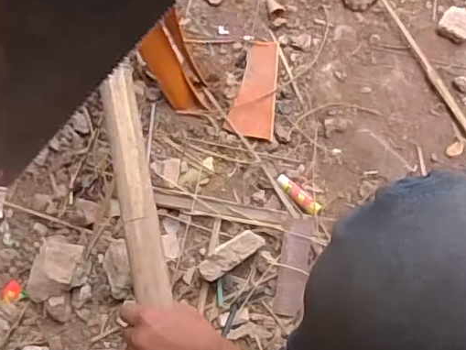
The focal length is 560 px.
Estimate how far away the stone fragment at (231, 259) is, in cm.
76.6
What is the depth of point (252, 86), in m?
0.829
